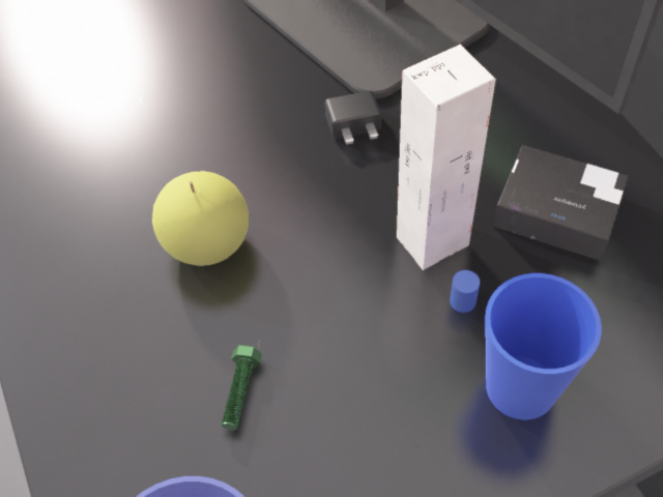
From the viewpoint of this photo, the surface at (473, 331) is 62 cm away.
In this photo, of the cylinder at (464, 291) and the plug at (353, 116), the one closer to the camera is the cylinder.
The surface at (429, 175) sits 56 cm from the camera.
The cup at (539, 339) sits 58 cm from the camera.
Depth-wise, of the surface at (209, 492) and the bolt at (239, 383), the nearer is the surface at (209, 492).
As the crow flies, the cup at (539, 339) to the surface at (209, 492) is 25 cm.
From the lens, the surface at (392, 175) is about 71 cm away.
The distance from the camera to the surface at (335, 437) is 58 cm.
